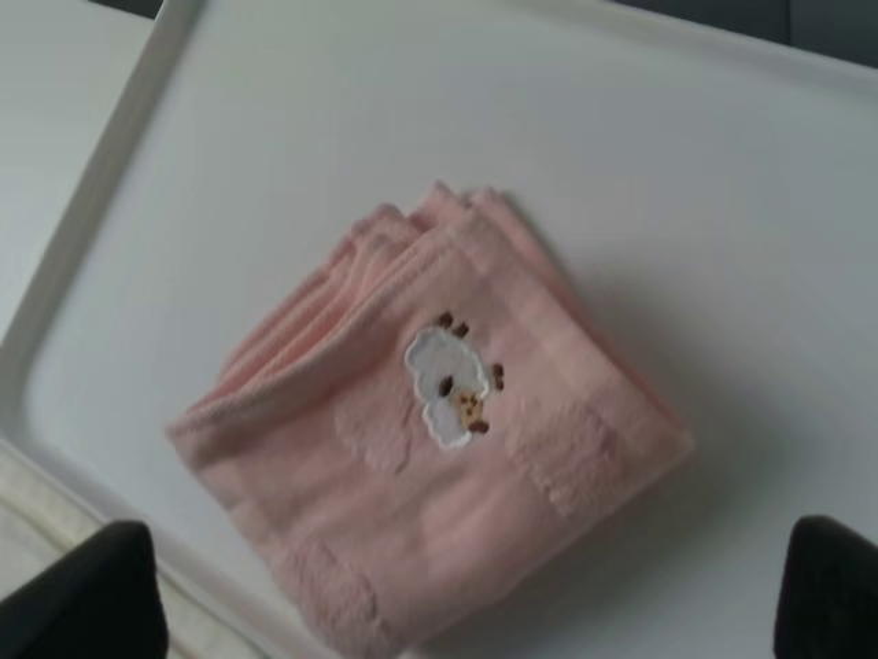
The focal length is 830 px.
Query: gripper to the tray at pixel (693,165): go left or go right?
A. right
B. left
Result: A
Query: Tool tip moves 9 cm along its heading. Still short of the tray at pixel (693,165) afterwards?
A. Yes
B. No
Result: A
